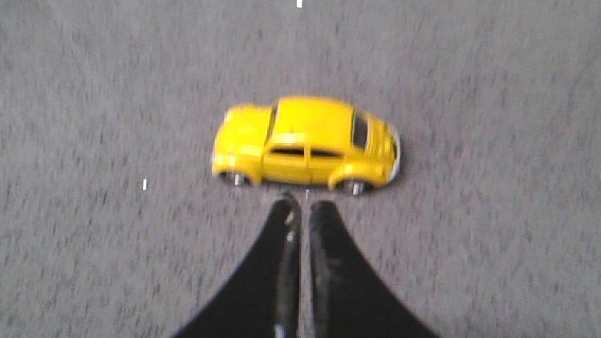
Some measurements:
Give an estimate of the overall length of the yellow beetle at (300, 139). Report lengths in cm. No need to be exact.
11 cm.
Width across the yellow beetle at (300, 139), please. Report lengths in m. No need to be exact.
0.05 m.
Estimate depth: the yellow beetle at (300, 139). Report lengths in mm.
280 mm.
